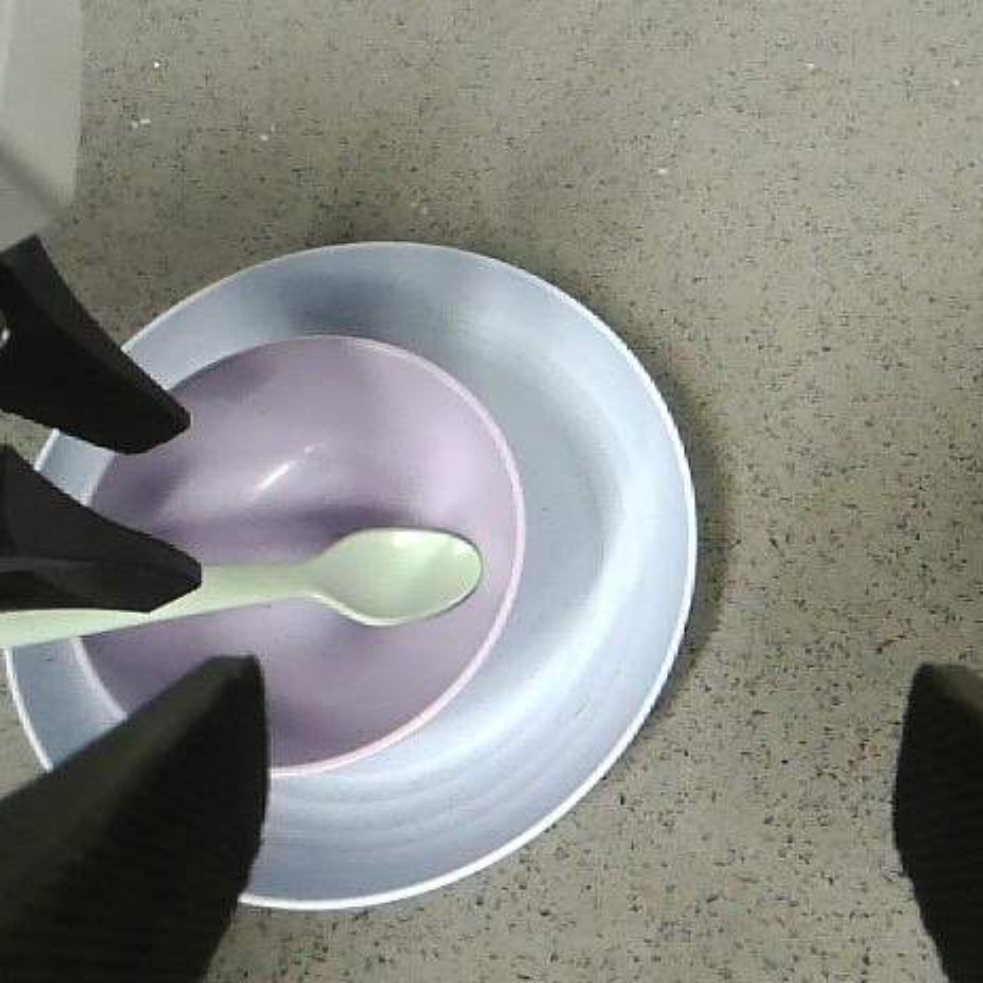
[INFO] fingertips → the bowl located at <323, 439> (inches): 10.2
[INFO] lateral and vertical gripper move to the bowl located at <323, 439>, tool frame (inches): left: 3.5, down: 1.8
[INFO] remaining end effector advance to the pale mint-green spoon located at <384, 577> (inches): 8.0
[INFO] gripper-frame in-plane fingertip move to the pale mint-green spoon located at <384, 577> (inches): left: 2.6, down: 3.2
